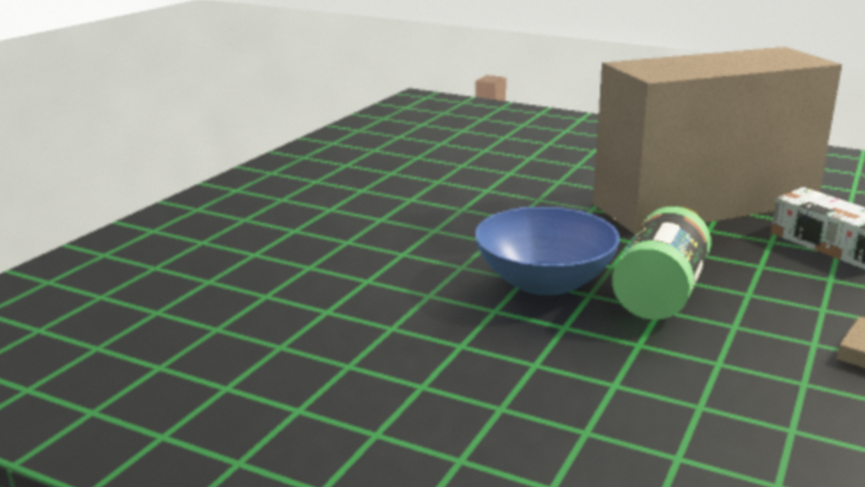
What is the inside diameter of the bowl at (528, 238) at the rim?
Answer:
about 0.116 m
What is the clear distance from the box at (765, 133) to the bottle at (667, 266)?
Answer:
about 0.041 m
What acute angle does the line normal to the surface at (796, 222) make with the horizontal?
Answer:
about 0°
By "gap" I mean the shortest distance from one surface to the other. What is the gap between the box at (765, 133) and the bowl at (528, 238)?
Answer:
about 0.073 m
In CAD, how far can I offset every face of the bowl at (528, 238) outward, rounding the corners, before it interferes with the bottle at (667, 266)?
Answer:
about 0.007 m
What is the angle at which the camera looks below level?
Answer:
about 25°
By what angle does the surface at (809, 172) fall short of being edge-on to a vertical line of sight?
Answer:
about 0°
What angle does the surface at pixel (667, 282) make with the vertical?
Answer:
about 0°
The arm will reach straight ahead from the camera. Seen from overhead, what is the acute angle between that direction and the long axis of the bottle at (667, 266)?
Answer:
about 26°
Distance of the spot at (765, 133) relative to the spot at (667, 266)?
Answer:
about 0.260 m
